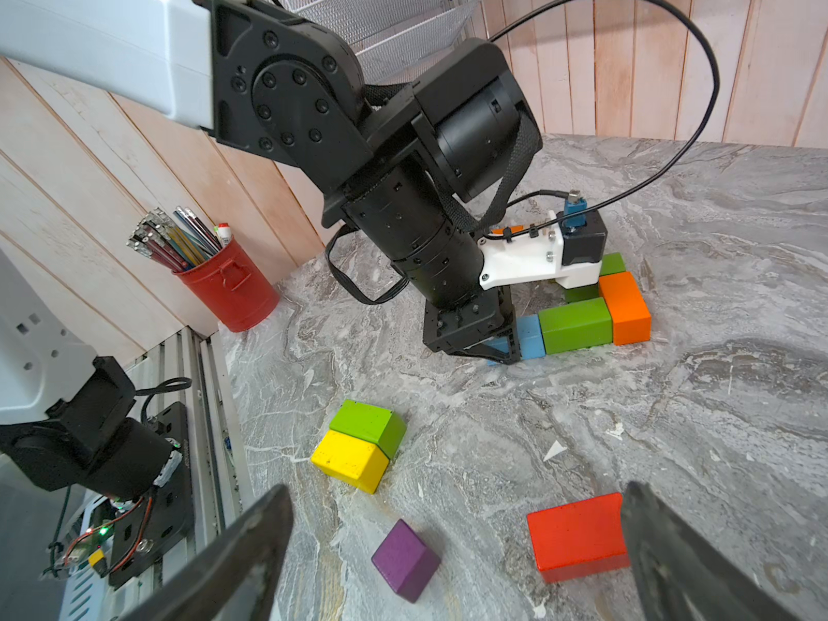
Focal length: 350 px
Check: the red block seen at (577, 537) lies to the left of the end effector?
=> no
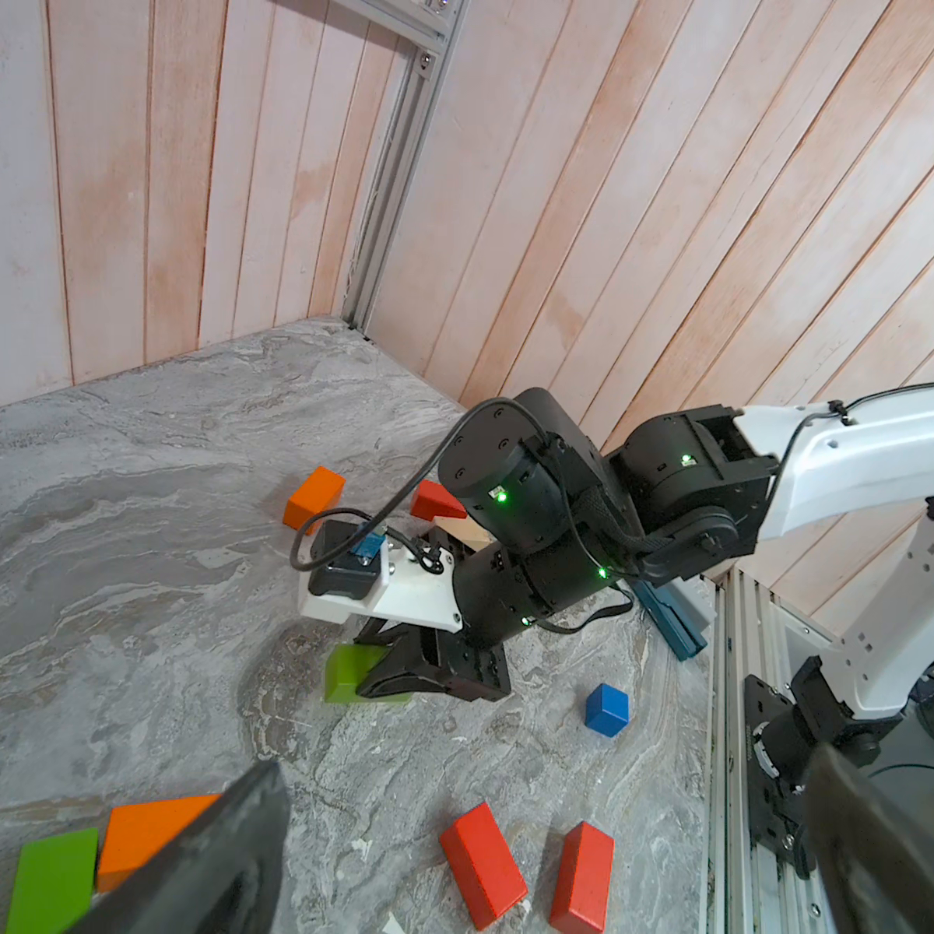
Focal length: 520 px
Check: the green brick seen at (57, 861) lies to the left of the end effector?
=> yes
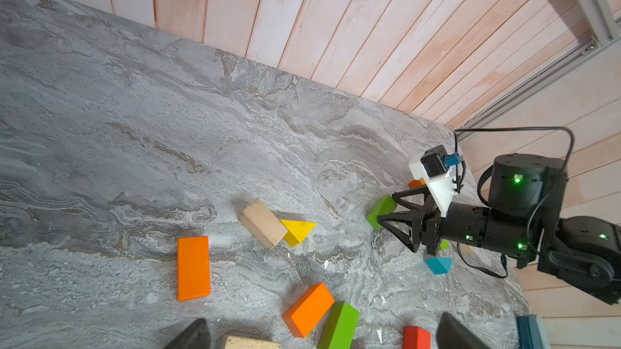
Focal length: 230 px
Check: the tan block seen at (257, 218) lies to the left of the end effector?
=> yes
